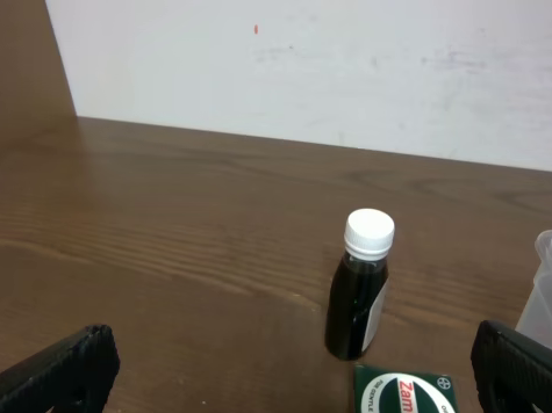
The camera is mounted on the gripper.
Input: If the photo were rotated 360 degrees, which side would the green Zam-Buk box located at <393, 395> end up on, right or left?
Output: right
Input: With pixel columns counted from the left edge, is the dark bottle located at <361, 273>'s column minus the centre column negative or positive?
Output: positive
